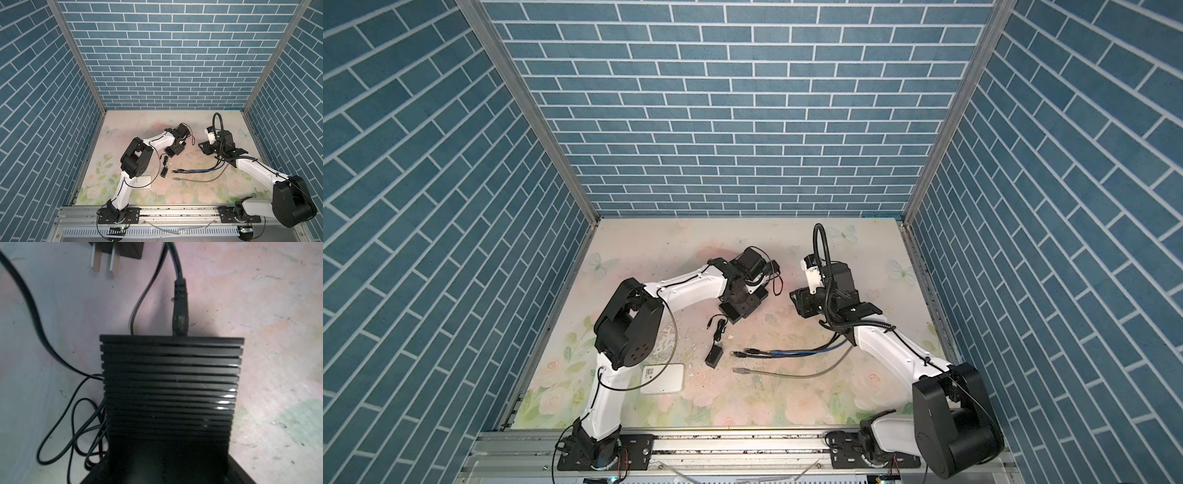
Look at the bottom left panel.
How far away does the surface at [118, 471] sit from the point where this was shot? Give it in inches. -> It's 2.8 in away.
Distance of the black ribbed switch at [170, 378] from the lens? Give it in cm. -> 6.4 cm from the camera.
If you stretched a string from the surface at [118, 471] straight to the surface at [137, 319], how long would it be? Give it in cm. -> Straight line: 9.0 cm.
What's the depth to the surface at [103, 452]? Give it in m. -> About 0.114 m from the camera.
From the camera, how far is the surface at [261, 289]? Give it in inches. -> Somewhere near 3.2 in.
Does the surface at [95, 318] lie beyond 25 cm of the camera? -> no
